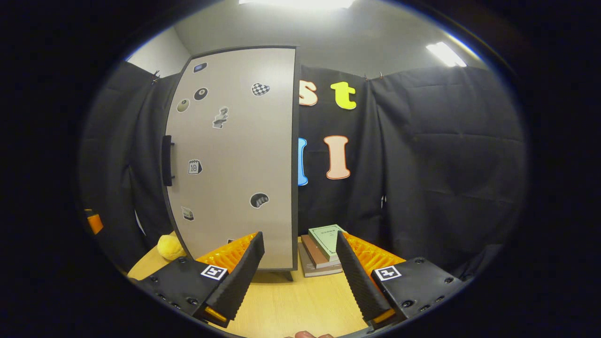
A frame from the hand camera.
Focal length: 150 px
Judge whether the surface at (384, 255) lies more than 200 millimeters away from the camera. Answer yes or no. No.
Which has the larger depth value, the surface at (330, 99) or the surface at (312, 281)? The surface at (330, 99).
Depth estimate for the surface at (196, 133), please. 297 millimeters.
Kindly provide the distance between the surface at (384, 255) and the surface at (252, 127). 355 millimeters.
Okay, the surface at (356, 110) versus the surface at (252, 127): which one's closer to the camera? The surface at (252, 127).
